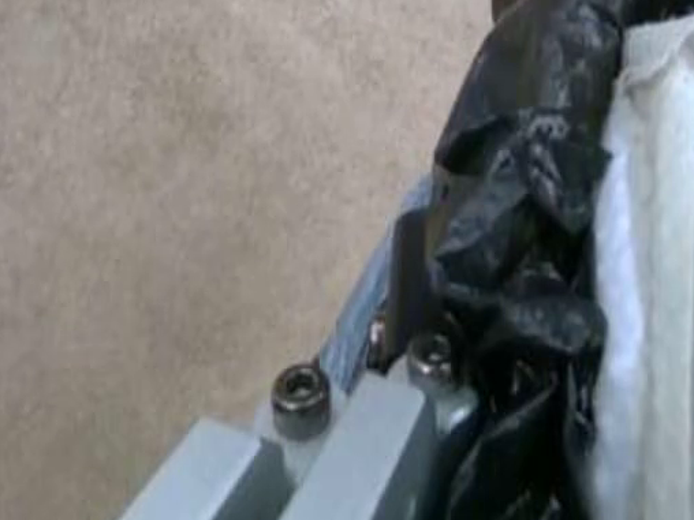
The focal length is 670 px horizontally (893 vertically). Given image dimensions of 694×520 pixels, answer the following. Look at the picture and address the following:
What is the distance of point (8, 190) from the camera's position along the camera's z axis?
535 millimetres

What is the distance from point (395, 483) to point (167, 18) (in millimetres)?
622

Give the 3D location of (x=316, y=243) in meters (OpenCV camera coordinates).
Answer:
(-0.025, -0.012, 0.614)

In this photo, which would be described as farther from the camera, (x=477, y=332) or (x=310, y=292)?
(x=310, y=292)

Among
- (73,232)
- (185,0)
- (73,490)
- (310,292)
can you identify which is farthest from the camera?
(185,0)

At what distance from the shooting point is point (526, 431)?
92 millimetres

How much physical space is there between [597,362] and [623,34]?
40 millimetres

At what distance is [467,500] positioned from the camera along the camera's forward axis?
0.305 ft

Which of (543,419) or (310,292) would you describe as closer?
(543,419)

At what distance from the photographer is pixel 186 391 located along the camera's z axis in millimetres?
526

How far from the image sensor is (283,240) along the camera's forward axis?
0.60 metres

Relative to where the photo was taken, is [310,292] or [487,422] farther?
[310,292]

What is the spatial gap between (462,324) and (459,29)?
75.6cm

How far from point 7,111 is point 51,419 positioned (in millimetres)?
192

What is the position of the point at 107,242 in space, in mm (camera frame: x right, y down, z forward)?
(-180, -11, 547)

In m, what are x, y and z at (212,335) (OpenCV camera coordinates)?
(-0.102, 0.043, 0.548)

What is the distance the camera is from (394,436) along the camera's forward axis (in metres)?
0.09

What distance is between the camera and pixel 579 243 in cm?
9.9

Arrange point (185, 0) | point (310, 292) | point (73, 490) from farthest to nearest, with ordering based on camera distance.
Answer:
point (185, 0)
point (310, 292)
point (73, 490)

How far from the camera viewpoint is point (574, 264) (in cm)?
9.9

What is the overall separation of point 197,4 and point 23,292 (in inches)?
10.62

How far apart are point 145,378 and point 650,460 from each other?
18.55 inches

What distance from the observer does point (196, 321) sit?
1.800 ft
